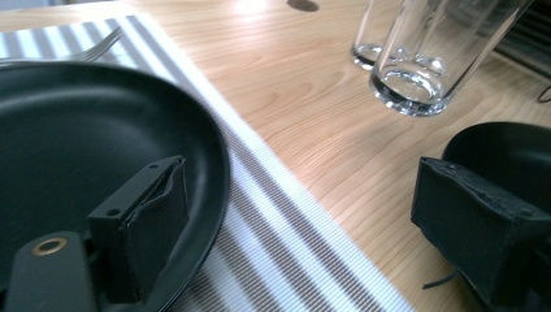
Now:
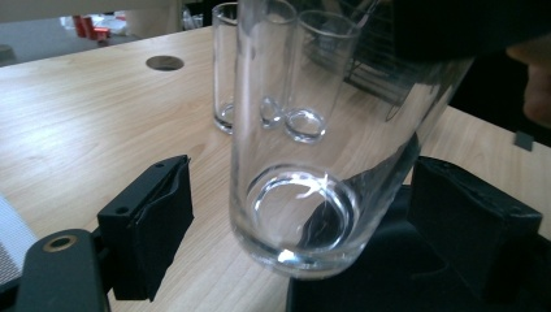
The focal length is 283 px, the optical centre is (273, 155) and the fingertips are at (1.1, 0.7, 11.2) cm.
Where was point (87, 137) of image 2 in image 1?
[252, 51]
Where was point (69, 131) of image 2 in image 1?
[238, 45]
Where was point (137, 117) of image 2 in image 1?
[287, 43]
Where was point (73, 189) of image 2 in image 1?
[250, 83]
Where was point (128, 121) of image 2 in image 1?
[280, 45]
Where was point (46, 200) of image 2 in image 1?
[232, 87]
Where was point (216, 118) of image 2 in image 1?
[353, 53]
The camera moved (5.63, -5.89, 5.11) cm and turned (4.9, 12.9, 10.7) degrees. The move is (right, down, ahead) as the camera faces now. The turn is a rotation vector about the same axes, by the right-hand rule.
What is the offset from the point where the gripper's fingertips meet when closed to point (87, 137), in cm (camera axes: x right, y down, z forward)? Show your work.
Match in image 1: (252, 51)
Lens distortion: small
With the camera's turn undone = (252, 51) rotated by (-4.9, -12.9, -10.7) degrees = (170, 85)
Shift in x = 170 - 87 = 83 px
Pixels from centre = 170 - 273 = -103 px
Depth = (focal length × move right - pixels from centre × move ahead) / shift = (283 × 5.63 - (-103) × 5.11) / 83 = (1593.29 - (-526.33)) / 83 = 2119.62 / 83 = 25.5 cm
Right of the camera ≈ -17.0 cm
Down from the camera ≈ -1.7 cm
Offset = (right, down, depth) - fingertips = (-17.0, -1.7, 25.5) - (1.1, 0.7, 11.2) = (-18.1, -2.4, 14.3) cm
If I closed now, would that point be between the fingertips? no
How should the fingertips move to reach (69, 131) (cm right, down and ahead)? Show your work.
Match in image 1: (238, 45)
Lens distortion: small
With the camera's turn undone = (238, 45) rotated by (-4.9, -12.9, -10.7) degrees = (154, 81)
Shift in x = 154 - 69 = 85 px
Pixels from centre = 154 - 273 = -119 px
Depth = (focal length × move right - pixels from centre × move ahead) / shift = (283 × 5.63 - (-119) × 5.11) / 85 = (1593.29 - (-608.09)) / 85 = 2201.38 / 85 = 25.9 cm
Right of the camera ≈ -19.0 cm
Down from the camera ≈ -2.2 cm
Offset = (right, down, depth) - fingertips = (-19.0, -2.2, 25.9) - (1.1, 0.7, 11.2) = (-20.1, -2.9, 14.7) cm
If I closed now, would that point be between the fingertips? no
